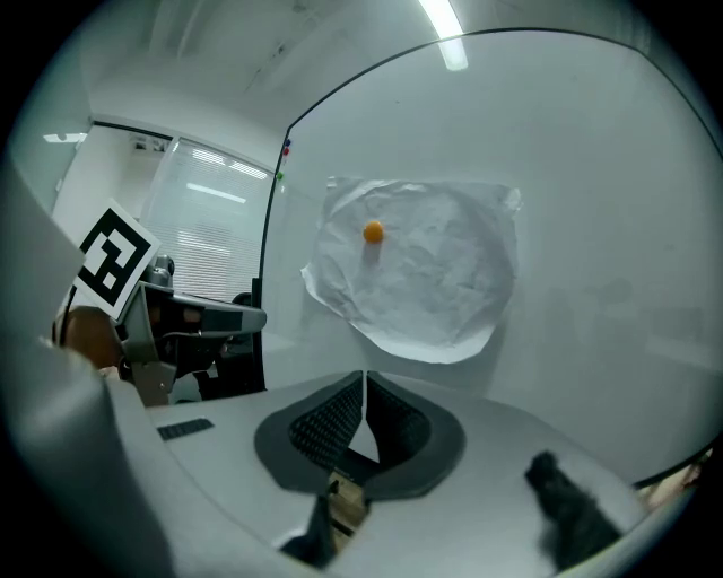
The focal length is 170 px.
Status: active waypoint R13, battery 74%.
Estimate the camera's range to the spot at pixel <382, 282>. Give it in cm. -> ~21.4 cm
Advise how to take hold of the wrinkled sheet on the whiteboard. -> Pinch it gently by a loose edge and peel slowly so that it doesn't tear.
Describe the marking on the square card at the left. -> A black-and-white blocky marker pattern
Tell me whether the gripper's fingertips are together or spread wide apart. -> The gripper's fingertips are almost together.
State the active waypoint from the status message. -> The active waypoint is R13.
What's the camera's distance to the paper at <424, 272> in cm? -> ~18.2 cm
